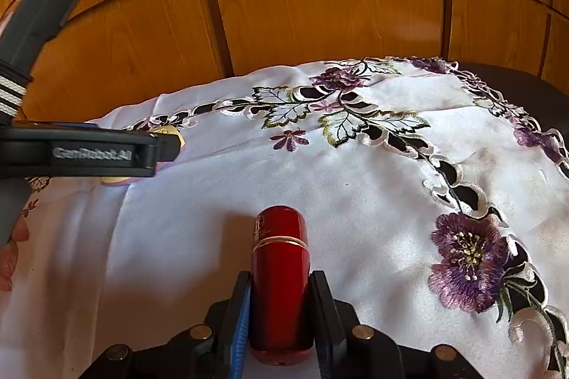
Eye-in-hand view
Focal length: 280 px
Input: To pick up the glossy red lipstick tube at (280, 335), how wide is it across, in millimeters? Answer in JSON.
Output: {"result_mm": 21}
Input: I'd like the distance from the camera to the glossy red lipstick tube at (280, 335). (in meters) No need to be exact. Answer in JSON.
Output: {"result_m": 0.09}
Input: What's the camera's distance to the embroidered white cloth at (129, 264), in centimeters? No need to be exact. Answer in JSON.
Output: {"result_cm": 14}
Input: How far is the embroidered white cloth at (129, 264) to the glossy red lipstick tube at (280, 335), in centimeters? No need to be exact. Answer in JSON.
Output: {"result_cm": 10}
